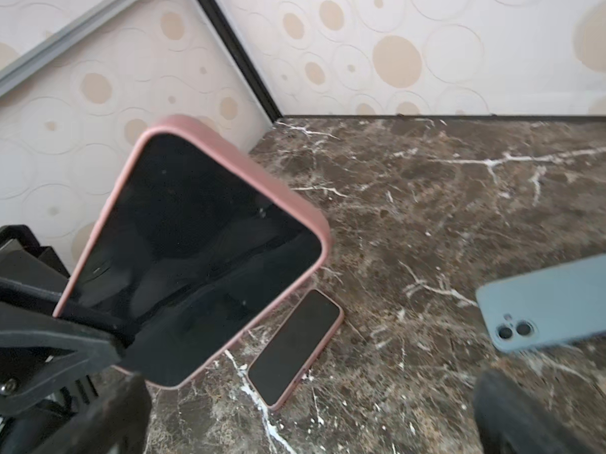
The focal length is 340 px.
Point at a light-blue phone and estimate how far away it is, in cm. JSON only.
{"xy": [585, 298], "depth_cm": 34.5}
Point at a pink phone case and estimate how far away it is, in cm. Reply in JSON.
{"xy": [340, 317], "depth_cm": 45.9}
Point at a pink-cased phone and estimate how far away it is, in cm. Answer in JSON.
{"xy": [186, 127], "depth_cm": 10.6}
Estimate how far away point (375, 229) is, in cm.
54.5
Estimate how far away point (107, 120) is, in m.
0.73
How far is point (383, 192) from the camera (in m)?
0.59
